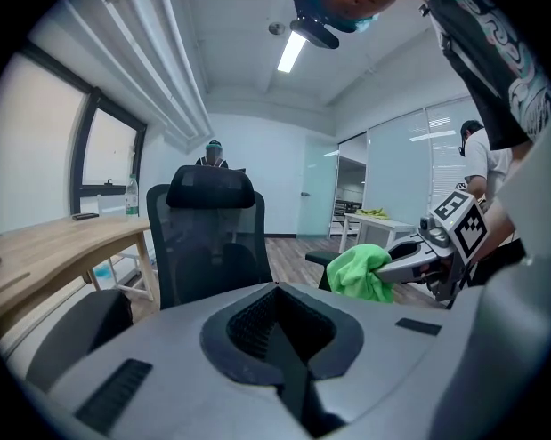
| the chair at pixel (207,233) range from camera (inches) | 19.9 |
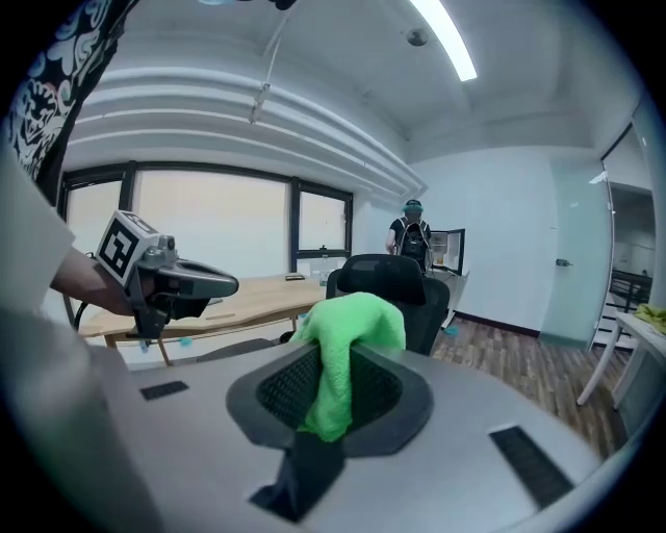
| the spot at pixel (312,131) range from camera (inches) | 46.6 |
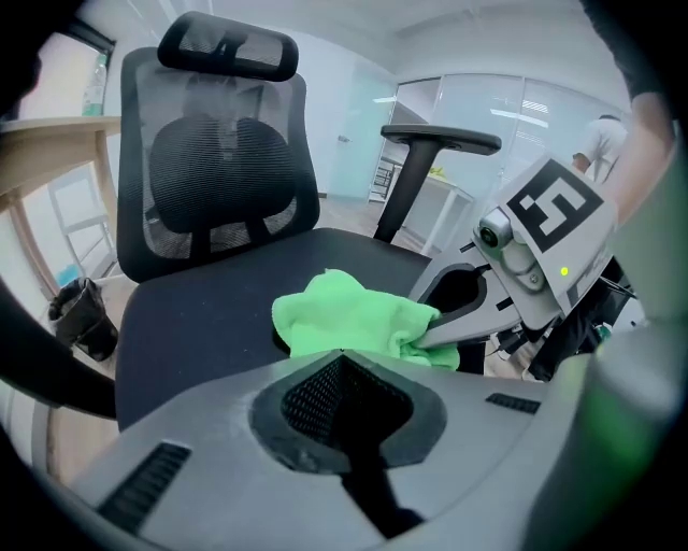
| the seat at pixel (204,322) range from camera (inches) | 5.6 |
